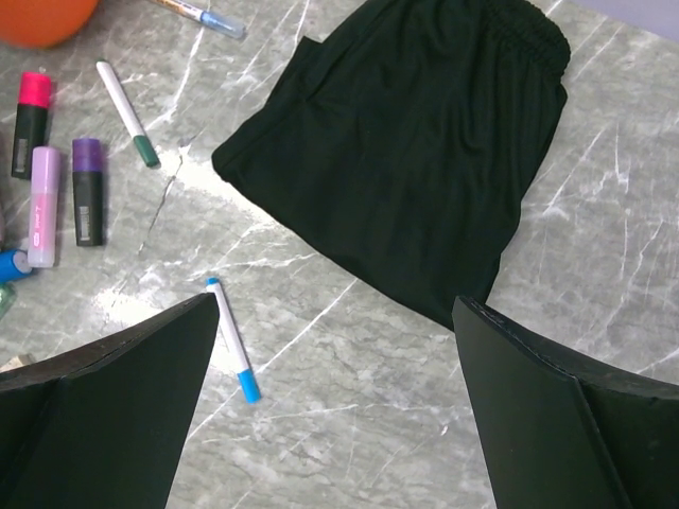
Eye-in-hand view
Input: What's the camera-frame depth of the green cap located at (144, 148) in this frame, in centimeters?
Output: 40.7 cm
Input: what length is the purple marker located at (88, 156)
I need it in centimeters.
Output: 10.4 cm
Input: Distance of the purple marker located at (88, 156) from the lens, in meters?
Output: 0.401 m
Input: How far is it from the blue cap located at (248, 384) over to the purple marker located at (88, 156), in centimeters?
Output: 26.9 cm
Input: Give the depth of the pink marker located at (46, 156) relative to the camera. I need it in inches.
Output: 15.8 in
